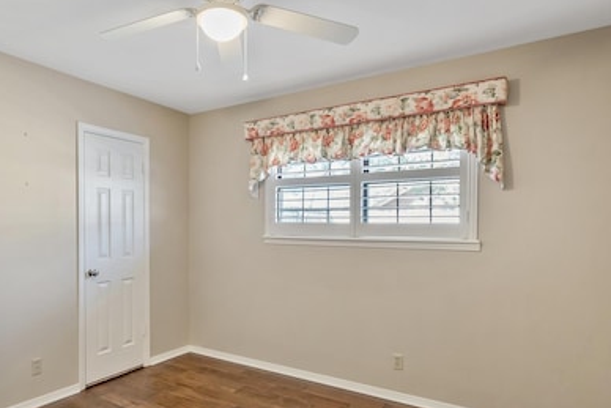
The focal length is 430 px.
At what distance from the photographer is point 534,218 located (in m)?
2.93

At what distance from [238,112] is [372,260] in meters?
1.81

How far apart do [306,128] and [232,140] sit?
2.68ft

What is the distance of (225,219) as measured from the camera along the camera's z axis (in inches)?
159

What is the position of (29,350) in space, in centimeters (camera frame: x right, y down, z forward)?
(-193, 102, 269)

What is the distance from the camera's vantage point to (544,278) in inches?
114

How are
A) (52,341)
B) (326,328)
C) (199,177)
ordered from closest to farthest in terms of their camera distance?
(52,341)
(326,328)
(199,177)

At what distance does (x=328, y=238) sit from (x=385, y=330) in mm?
812

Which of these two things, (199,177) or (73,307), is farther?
(199,177)

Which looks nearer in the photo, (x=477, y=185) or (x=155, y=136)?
(x=477, y=185)

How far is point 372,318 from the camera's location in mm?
3368

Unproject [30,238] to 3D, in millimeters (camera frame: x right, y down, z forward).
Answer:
(-1921, 239, 2741)

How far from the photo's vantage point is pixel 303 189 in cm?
376

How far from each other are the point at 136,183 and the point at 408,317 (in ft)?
8.05

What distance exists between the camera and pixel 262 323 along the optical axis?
12.5 ft

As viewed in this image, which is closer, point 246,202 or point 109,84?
point 109,84

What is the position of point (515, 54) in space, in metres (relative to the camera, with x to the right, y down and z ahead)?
(1.27, -0.92, 3.03)

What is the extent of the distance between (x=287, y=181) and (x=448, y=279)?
1.49 meters

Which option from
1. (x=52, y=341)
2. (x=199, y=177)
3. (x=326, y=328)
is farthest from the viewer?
(x=199, y=177)

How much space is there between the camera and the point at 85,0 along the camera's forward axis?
2.09 m

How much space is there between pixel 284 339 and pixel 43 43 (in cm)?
287

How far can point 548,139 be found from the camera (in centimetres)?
292

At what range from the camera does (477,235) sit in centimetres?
307
